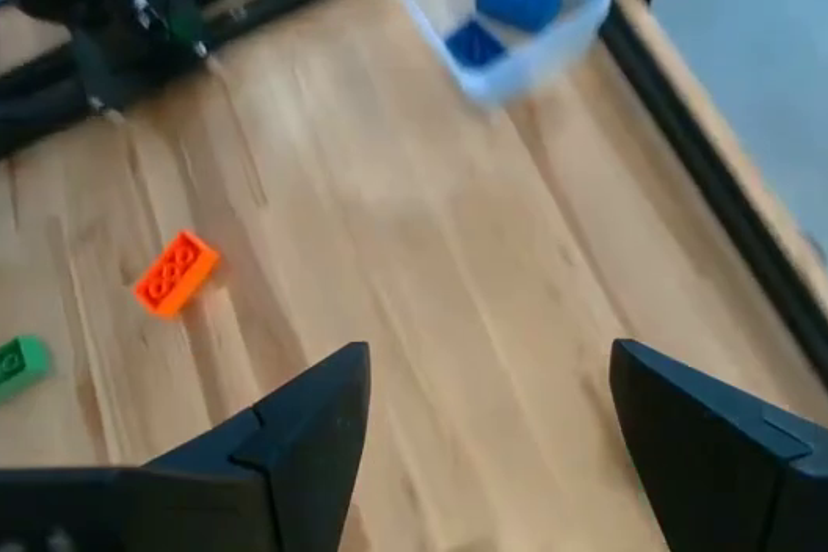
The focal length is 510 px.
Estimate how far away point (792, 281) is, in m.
0.343
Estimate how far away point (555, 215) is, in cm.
38.2
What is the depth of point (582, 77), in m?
0.404
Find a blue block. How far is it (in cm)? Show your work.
Position in the image: (477, 50)
Endpoints: (459, 62), (489, 32)
Size in the image = √((489 − 459)² + (62 − 32)²) = 42 px
Physical size ≈ 3.6 cm
Distance = focal length × physical size / size in the image = 510 × 3.6 / 42 = 43.7 cm
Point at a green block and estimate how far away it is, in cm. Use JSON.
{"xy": [10, 367], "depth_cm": 40.5}
